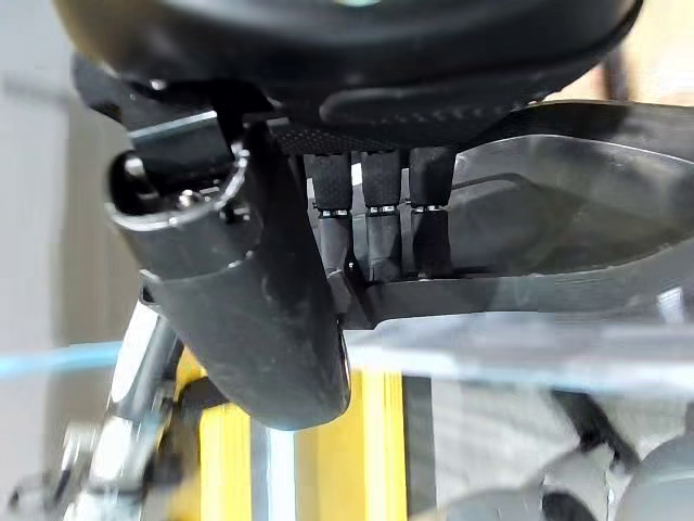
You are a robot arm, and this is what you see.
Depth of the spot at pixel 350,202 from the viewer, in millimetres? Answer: 119 mm.
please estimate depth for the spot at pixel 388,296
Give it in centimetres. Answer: 11.1 cm.
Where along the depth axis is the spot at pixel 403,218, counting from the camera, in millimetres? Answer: 116 mm.
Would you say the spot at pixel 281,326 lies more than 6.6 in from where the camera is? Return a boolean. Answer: False
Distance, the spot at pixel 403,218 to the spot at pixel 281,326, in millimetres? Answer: 66 mm.
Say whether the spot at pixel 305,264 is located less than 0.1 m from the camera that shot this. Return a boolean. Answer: True
